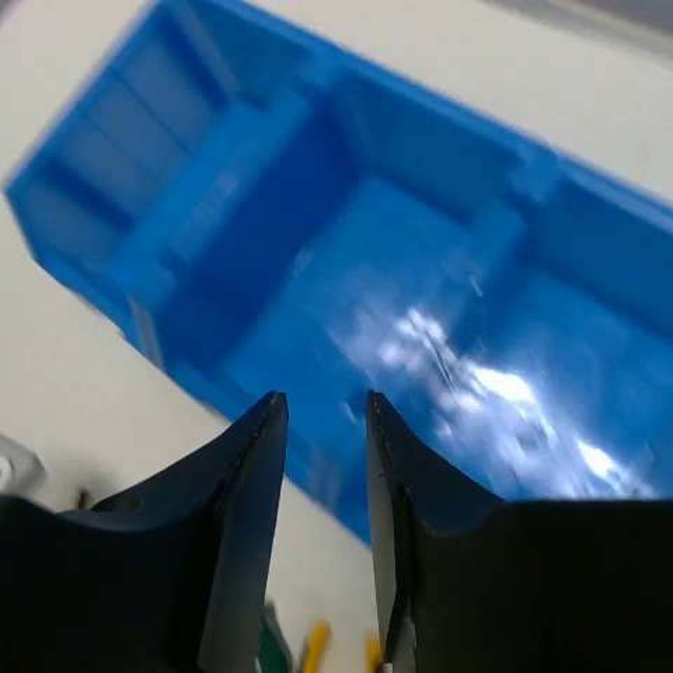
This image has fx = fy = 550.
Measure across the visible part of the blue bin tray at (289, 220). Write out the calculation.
Actual size ≈ 24.7 cm
Opposite edges: (297, 483), (480, 117)
Size in pixels = √((480 - 297)² + (483 - 117)²) = 409 px
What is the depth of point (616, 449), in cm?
34.6
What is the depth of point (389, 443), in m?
0.11
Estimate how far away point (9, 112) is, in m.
0.56
